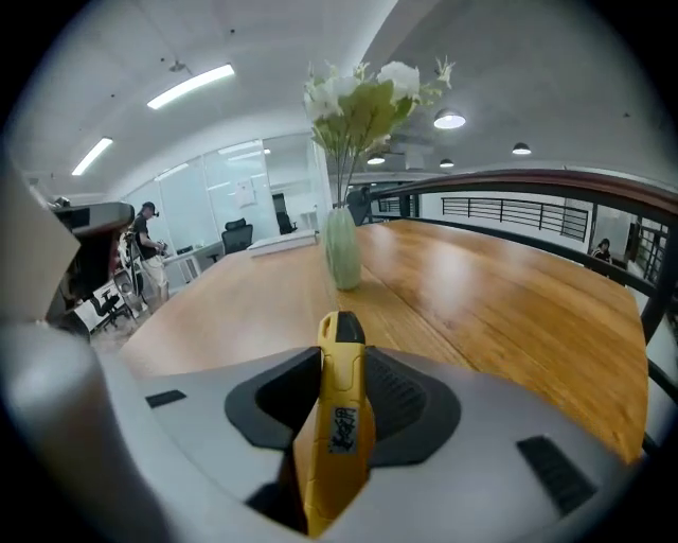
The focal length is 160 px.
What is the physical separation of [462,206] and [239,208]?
862.4cm

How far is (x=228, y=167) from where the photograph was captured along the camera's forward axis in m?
2.24

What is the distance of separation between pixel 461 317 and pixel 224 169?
3600 millimetres

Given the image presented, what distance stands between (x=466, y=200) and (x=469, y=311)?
8571 millimetres

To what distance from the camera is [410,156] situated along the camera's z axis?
436.3 cm

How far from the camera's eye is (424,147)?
426.1 centimetres

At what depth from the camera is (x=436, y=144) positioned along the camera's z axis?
446.9cm

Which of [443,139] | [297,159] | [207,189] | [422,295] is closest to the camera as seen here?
[422,295]

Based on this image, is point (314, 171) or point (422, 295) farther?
point (314, 171)

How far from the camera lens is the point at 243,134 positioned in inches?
81.94

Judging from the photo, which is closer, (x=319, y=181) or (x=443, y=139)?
(x=319, y=181)

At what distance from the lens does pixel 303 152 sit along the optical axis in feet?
9.34

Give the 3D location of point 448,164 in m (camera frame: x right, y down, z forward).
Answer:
(4.133, -4.061, 4.791)

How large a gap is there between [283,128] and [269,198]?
1.32 meters

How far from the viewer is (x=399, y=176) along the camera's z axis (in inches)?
233.33

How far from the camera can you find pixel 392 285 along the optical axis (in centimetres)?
27.8

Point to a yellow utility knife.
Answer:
[337, 420]

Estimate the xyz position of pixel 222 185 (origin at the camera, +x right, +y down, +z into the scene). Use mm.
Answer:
(-2141, -1564, 2328)
